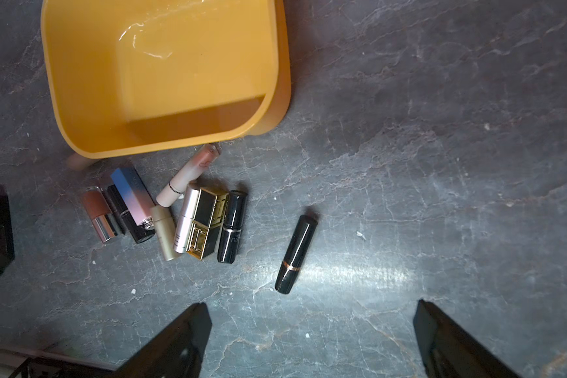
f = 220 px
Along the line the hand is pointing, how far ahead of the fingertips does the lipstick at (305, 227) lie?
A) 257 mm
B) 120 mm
B
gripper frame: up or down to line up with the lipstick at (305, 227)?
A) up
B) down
B
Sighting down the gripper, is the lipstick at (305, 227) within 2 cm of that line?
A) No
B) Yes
A
